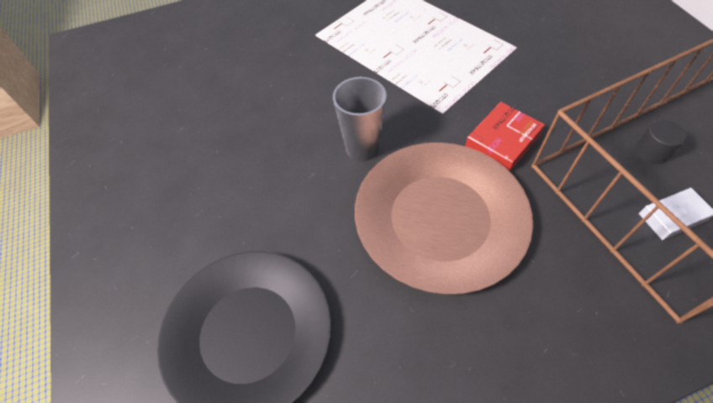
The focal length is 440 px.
<question>Find the distance between the point at x=301, y=333 and the camera. Measure in inches. Roughly is fine. Answer in JSON.</question>
<answer>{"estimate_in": 20}</answer>
<question>Looking at this photo, what's the depth of the box @ x=683, y=209 (inches)? Roughly is fine. Answer in JSON.</question>
<answer>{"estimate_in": 22}</answer>
<question>Estimate depth: the plate @ x=245, y=332. Measure in inches. Roughly is fine. Answer in JSON.</question>
<answer>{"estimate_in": 21}</answer>
